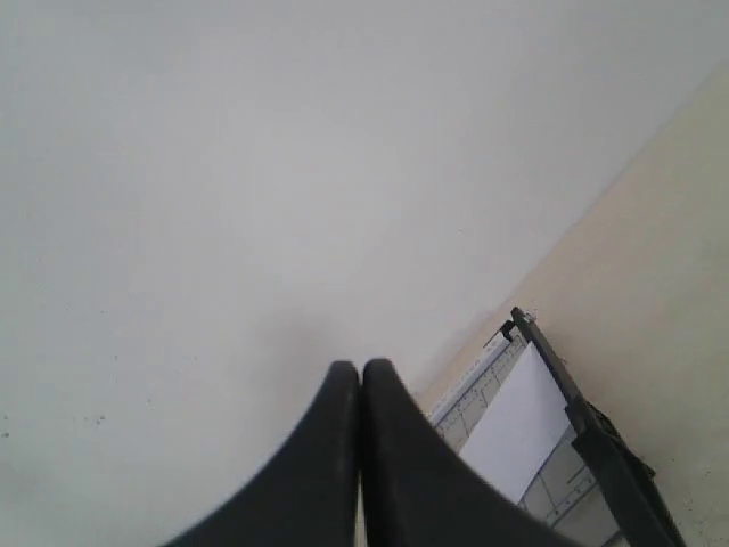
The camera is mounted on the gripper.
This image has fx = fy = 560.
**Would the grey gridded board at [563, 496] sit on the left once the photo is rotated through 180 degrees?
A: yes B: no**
A

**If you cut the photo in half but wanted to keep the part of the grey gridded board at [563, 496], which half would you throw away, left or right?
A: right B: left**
B

